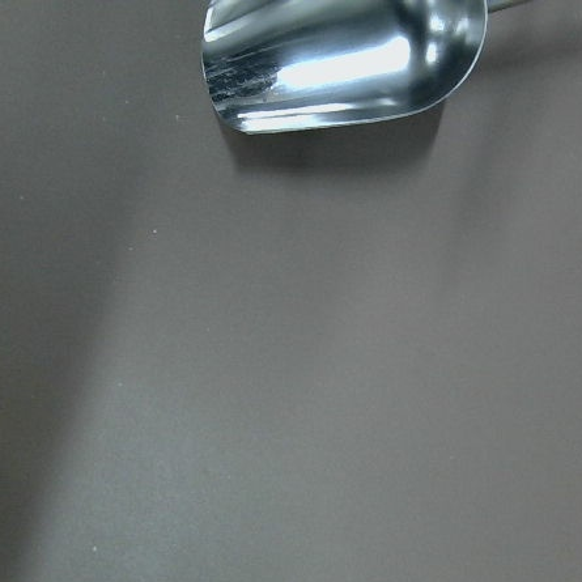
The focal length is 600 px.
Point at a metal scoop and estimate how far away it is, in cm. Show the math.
Position in the image: (288, 64)
Edges: (204, 66), (472, 66)
Size in the image = 472 - 204 = 268 px
Real size ≈ 13.9 cm
Depth = focal length × real size / size in the image = 600 × 13.9 / 268 = 31.1 cm
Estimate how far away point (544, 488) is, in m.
0.376
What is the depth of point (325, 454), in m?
0.354
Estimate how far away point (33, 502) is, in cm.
33.1
